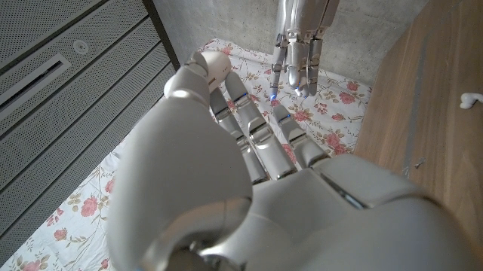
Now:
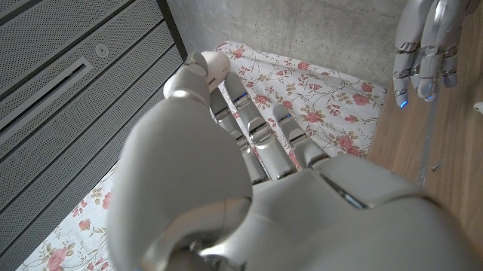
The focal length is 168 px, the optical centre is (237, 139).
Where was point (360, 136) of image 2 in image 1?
[346, 134]
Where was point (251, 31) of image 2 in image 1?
[239, 29]
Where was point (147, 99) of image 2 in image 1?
[133, 98]
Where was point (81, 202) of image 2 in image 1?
[57, 210]
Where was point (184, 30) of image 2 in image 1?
[170, 27]
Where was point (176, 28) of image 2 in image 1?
[162, 25]
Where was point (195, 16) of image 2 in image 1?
[182, 12]
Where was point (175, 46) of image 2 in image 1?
[161, 43]
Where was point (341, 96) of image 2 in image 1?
[328, 95]
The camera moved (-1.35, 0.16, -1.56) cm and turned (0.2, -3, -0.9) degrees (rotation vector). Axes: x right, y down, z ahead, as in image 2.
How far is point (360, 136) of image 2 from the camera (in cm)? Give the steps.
In image 1: (346, 134)
Lens distortion: small
Corrected for the turn = (346, 134) rotated by (-0.2, 3, 0.9) degrees = (359, 136)
Parallax in x = 359 - 360 = -1 px, too small to triangulate
Depth by eye ≈ 67.4 cm
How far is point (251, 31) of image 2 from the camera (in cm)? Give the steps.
In image 1: (239, 29)
Lens distortion: small, but non-square pixels can throw off triangulation
Depth by eye ≈ 105.0 cm
